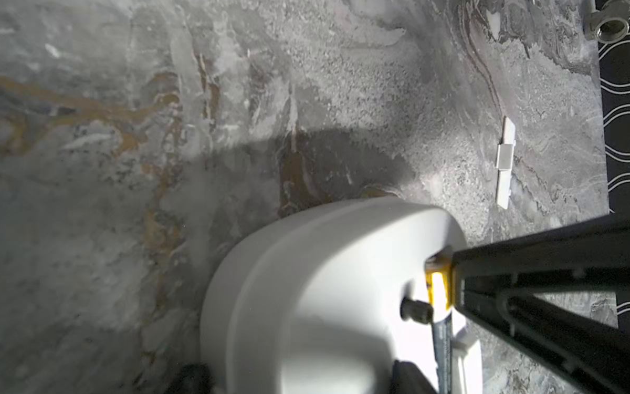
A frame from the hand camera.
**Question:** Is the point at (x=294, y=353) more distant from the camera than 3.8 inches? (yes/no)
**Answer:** no

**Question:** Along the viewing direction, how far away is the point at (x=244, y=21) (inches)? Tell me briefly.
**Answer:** Estimated at 3.8 inches.

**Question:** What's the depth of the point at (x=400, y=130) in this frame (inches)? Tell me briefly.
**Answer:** Estimated at 5.7 inches.

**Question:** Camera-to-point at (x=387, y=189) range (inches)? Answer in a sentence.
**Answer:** It's about 5.5 inches away.

